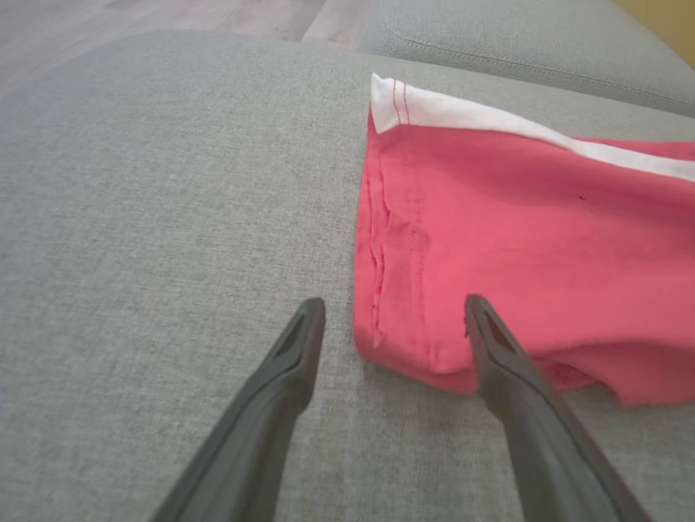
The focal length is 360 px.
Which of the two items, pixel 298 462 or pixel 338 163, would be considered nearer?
pixel 298 462

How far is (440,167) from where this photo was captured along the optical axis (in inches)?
6.69

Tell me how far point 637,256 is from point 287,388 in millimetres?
153

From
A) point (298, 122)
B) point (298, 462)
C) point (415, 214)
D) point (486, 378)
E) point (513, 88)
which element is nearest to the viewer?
point (486, 378)

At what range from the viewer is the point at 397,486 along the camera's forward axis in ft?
0.319

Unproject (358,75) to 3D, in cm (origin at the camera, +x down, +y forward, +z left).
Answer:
(-13.7, 26.6, -0.9)

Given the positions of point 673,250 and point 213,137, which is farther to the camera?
point 213,137

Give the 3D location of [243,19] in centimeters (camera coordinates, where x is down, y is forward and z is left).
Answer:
(-89.2, 137.8, 38.1)

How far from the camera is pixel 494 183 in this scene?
0.540 ft

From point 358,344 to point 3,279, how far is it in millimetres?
133

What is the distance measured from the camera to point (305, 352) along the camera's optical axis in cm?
8.6

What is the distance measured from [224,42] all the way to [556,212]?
0.289 m

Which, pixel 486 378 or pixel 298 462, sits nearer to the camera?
pixel 486 378

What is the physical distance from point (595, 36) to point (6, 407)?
70.0 cm

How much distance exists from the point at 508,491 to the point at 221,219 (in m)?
0.146

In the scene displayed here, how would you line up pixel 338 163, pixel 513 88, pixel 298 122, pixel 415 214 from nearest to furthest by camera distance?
1. pixel 415 214
2. pixel 338 163
3. pixel 298 122
4. pixel 513 88

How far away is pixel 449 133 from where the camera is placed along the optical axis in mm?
165

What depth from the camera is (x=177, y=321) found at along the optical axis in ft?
0.419

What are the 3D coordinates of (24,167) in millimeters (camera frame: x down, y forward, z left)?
(-45, 184, 155)

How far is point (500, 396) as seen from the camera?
7.5 centimetres

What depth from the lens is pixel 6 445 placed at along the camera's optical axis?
0.105 metres

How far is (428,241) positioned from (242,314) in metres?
0.077

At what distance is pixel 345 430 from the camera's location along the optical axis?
0.106 meters
